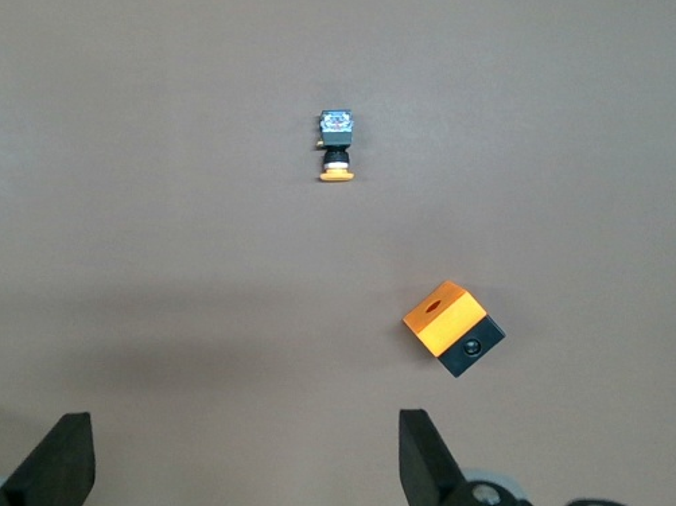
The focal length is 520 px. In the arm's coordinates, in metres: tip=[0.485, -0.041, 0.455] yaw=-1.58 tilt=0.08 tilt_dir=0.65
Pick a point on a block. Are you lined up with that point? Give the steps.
Block: pixel (449, 322)
Going straight down, the gripper lands at: (286, 259)
Offset right in the image ≈ 0.174 m
Offset up in the image ≈ -0.060 m
Image right, in the arm's axes = (cos(yaw), sin(yaw)) = (cos(-1.58), sin(-1.58)) = (-0.009, -1.000)
Image up, in the arm's axes = (-sin(yaw), cos(yaw)) = (1.000, -0.009)
Move = offset right × image right + offset up × image up = 0.174 × (-0.009, -1.000) + (-0.060) × (1.000, -0.009) = (-0.062, -0.173) m
New position = tip + move = (0.485, -0.041) + (-0.062, -0.173) = (0.423, -0.214) m
Distance to move = √((-0.062)² + (-0.173)²) = 0.184 m
Lined up (within 0.02 m)? 0.184 ≥ 0.02, so no
